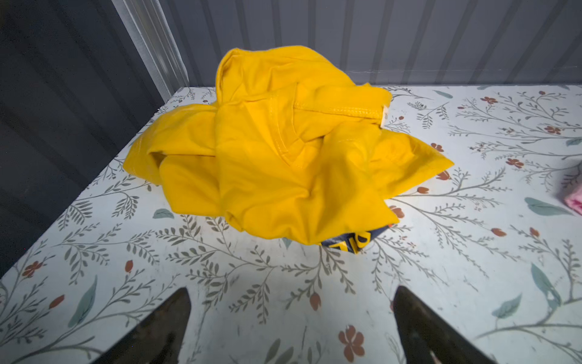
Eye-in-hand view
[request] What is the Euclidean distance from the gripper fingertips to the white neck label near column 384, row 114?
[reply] around 0.154 metres
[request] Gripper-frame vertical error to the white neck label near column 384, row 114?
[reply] 0.057 metres up
